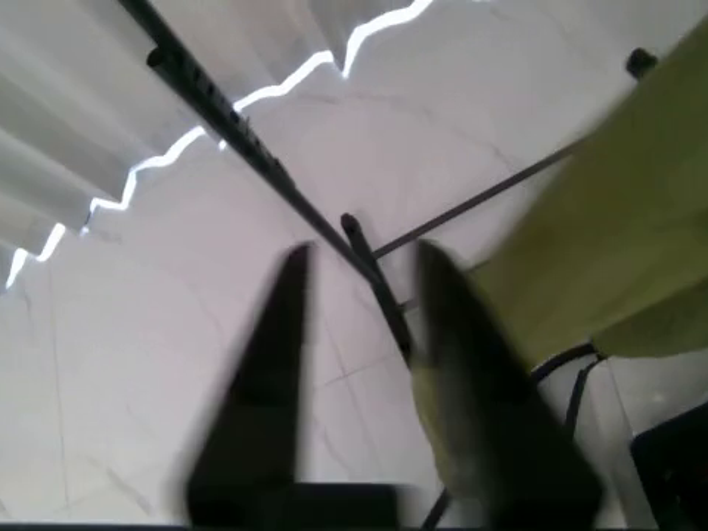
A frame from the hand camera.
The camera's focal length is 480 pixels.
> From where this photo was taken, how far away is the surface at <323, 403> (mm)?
Its depth is about 1036 millimetres.
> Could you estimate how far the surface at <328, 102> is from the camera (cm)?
The camera is 132.4 centimetres from the surface at <328, 102>.
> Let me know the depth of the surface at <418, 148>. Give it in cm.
118.8 centimetres, roughly.
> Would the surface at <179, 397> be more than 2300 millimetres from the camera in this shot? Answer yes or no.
No
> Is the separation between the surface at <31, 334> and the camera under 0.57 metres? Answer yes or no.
No
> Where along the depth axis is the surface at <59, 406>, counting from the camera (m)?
1.246 metres from the camera.
